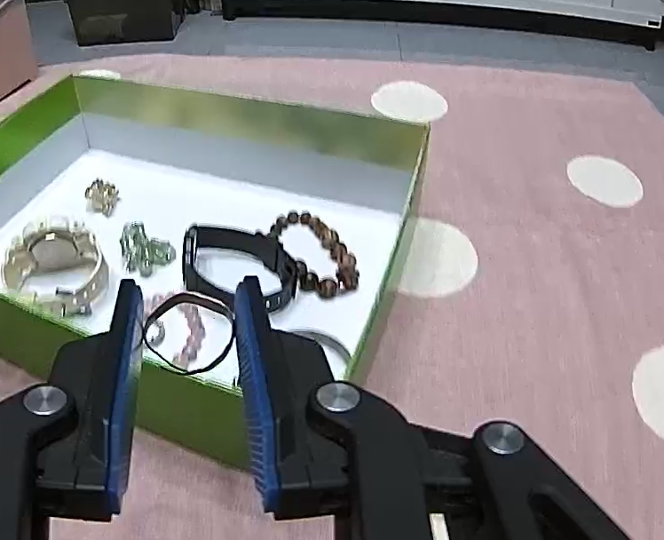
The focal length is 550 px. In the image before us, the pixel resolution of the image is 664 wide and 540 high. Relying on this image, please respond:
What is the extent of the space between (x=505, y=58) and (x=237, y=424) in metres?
1.683

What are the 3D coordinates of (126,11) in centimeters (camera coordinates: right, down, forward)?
(-66.7, -85.6, 158.1)

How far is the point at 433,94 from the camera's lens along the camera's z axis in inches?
19.62

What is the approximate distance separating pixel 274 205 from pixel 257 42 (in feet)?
4.796

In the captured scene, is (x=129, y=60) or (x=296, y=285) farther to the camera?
(x=129, y=60)

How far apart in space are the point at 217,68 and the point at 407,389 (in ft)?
1.293

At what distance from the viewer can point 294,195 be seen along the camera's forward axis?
0.384 m

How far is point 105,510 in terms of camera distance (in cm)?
6.9

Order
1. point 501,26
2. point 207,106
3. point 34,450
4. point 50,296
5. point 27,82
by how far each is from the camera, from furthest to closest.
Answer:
point 501,26, point 27,82, point 207,106, point 50,296, point 34,450

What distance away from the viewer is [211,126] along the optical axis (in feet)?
1.198

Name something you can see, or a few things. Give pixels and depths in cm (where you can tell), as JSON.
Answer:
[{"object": "black watch", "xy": [237, 259], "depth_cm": 33.8}, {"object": "brown bead bracelet", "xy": [321, 250]}, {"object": "thin dark ring bangle", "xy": [188, 335]}, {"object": "pale watch", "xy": [55, 259], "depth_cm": 31.0}, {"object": "green box", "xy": [343, 131], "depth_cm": 34.0}]

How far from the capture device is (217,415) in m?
0.206

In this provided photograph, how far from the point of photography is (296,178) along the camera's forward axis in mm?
377

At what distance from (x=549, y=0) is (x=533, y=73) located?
4.735 ft

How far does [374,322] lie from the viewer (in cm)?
22.5

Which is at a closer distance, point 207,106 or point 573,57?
point 207,106

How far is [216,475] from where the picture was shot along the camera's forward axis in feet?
0.788

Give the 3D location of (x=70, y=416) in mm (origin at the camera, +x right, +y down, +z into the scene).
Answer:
(-39, 24, 76)
